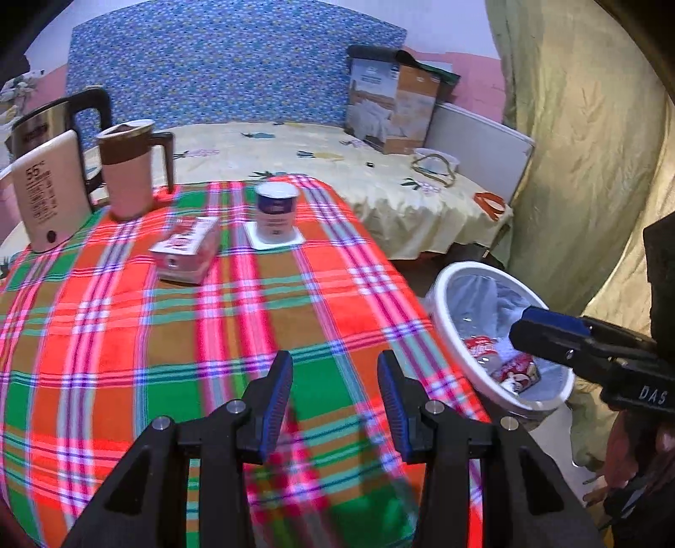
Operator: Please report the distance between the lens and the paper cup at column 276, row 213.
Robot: 26 centimetres from the camera.
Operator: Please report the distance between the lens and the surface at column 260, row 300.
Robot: 22 centimetres from the camera.
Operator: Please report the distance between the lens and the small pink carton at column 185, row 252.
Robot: 20 centimetres from the camera.
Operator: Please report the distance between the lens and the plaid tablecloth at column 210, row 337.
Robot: 19 centimetres from the camera.
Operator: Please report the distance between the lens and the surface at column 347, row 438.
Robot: 15 centimetres from the camera.
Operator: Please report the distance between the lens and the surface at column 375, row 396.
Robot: 18 centimetres from the camera.
